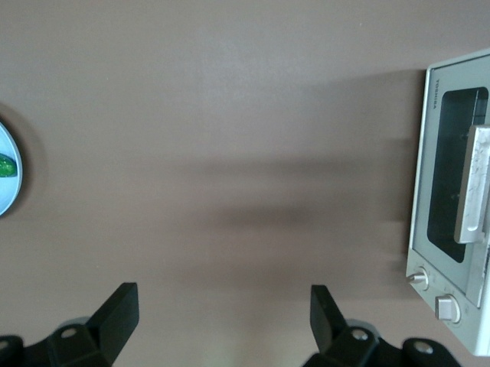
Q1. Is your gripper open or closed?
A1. Open

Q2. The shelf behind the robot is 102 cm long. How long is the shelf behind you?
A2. 102 cm

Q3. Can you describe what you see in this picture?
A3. Two black gripper fingers are over a plain greyish surface, with a pale microwave-like appliance on the right and part of a light round plate holding something green on the left.

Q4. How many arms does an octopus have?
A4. An octopus has eight arms.

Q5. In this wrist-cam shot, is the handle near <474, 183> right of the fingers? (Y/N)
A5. Y

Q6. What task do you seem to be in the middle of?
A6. Possibly putting food in a microwave

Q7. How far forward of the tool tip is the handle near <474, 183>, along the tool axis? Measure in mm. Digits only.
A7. 172

